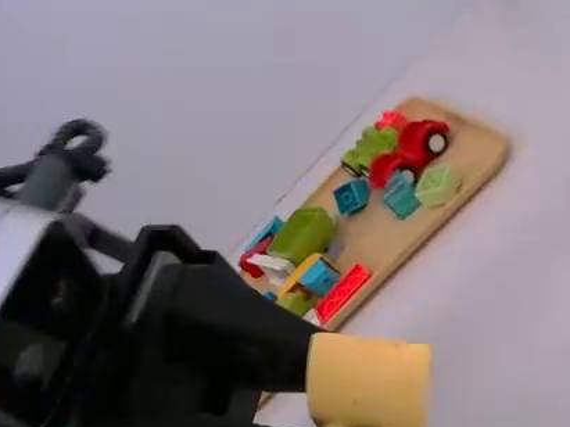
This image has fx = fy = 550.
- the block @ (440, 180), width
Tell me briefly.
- My estimate is 42 mm.
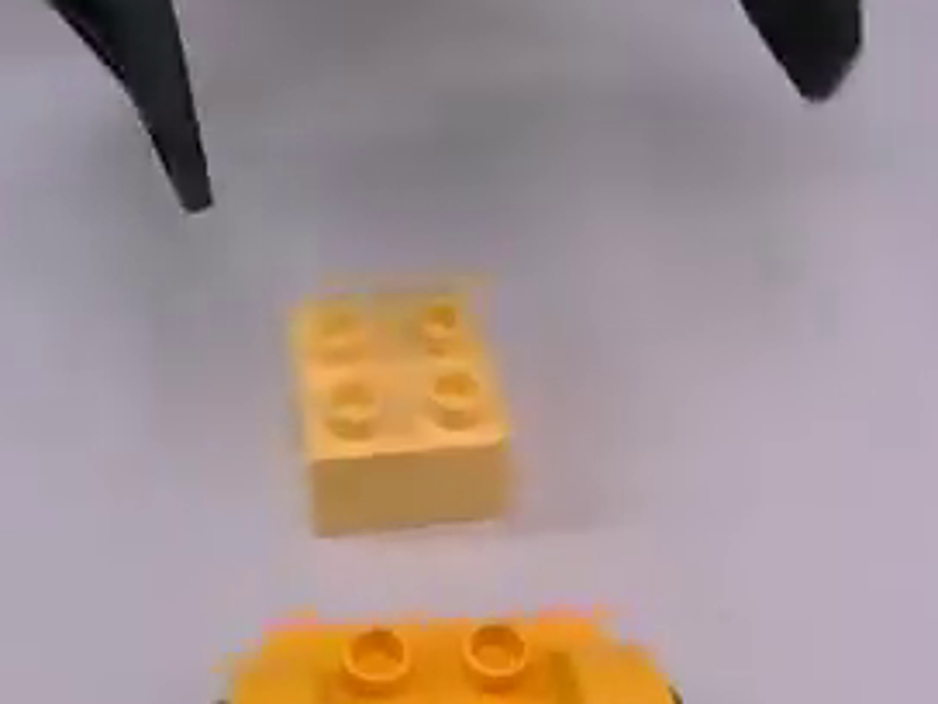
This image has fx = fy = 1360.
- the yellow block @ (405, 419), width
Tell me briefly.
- My estimate is 32 mm.
